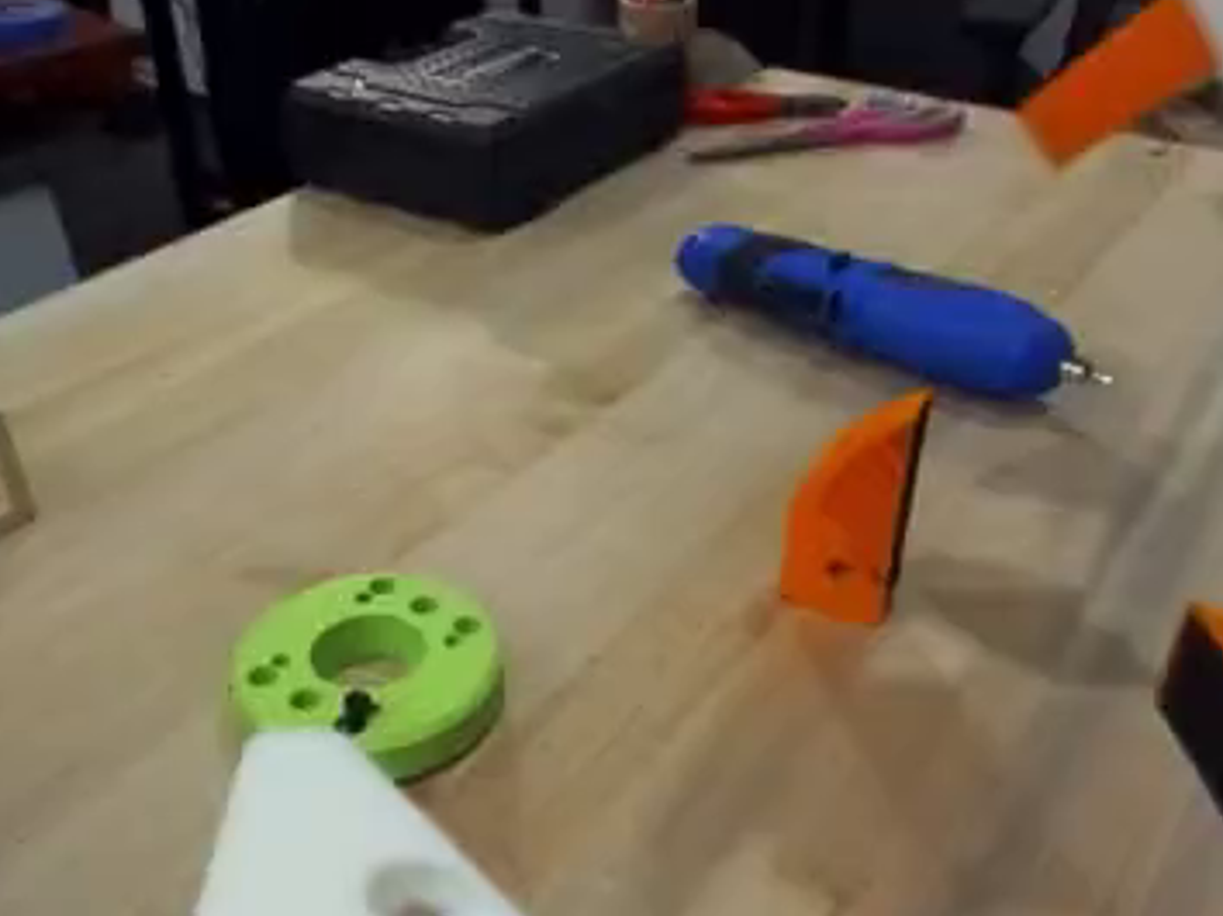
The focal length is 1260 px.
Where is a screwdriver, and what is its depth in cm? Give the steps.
Position in the image: (879, 305)
Edges: (675, 264), (1093, 370)
Span in the image = sqrt((1093 - 675)^2 + (370 - 264)^2) = 431 px
Actual span: about 21.4 cm
Depth = focal length * actual span / span in the image = 1260 * 21.4 / 431 = 62.6 cm
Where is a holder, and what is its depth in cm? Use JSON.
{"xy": [285, 679], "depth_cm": 40.4}
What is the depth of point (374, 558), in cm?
48.8
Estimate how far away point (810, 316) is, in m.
0.61
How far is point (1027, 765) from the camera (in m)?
0.40
